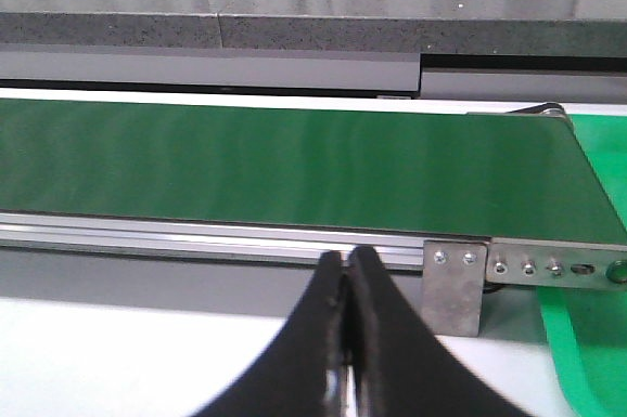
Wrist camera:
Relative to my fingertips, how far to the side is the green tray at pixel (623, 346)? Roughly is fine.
Right 154 mm.
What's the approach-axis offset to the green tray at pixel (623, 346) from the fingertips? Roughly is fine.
About 150 mm.
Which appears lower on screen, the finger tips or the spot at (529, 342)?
The spot at (529, 342).
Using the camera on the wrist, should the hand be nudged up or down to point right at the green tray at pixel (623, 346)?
Down.
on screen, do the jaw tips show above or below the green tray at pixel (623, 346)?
Above.
